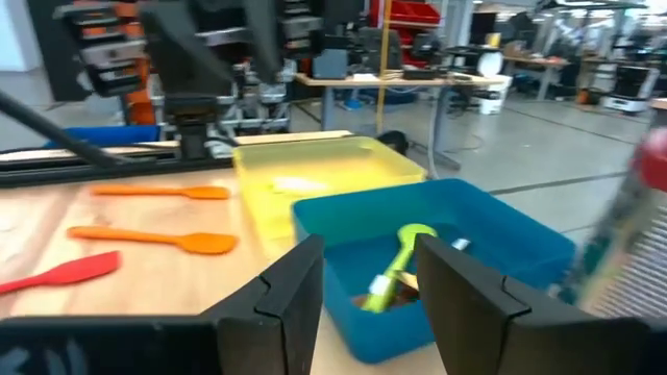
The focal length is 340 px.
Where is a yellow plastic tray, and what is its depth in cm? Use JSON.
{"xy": [290, 172], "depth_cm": 59.1}
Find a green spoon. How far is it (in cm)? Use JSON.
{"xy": [383, 285], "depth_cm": 33.2}
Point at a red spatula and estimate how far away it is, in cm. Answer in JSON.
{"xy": [89, 267], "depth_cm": 35.8}
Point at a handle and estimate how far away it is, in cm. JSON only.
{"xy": [79, 232], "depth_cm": 40.9}
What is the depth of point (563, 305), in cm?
6.1
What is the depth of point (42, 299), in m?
0.318
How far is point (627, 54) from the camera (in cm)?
505.1
